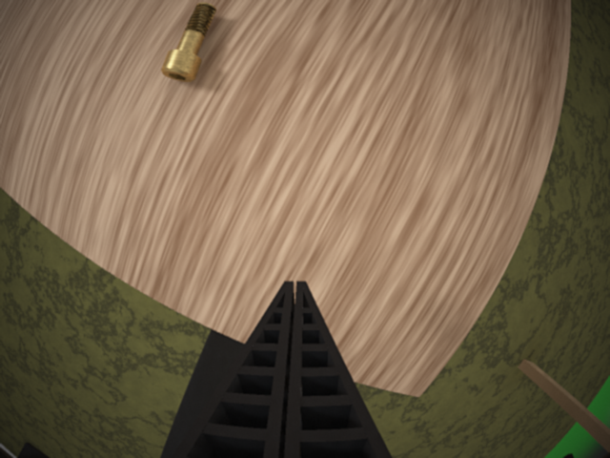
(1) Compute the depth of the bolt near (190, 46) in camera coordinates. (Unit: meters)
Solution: 0.14 m
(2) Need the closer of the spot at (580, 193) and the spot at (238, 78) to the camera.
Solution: the spot at (238, 78)
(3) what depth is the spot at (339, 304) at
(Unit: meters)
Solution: 0.20 m
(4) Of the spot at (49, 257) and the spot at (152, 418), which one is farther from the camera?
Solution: the spot at (152, 418)
